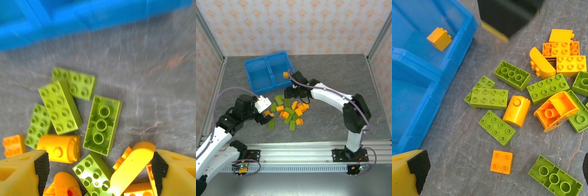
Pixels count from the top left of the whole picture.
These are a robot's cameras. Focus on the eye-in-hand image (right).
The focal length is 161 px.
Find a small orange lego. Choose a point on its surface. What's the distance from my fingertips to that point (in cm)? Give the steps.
Where the fingertips would meet: at (506, 157), depth ≈ 9.4 cm
Small orange lego: at (501, 162), depth ≈ 25.0 cm
Ahead = object depth − fingertip depth = 25.0 − 9.4 = 15.6 cm
Right of the fingertips ≈ -0.5 cm
Down from the fingertips ≈ 6.5 cm
Total distance = √(ahead² + right² + down²) = √(15.6² + (-0.5)² + 6.5²) = 16.9 cm
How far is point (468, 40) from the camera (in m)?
0.342
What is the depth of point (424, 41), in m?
0.424
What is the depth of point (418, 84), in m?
0.354
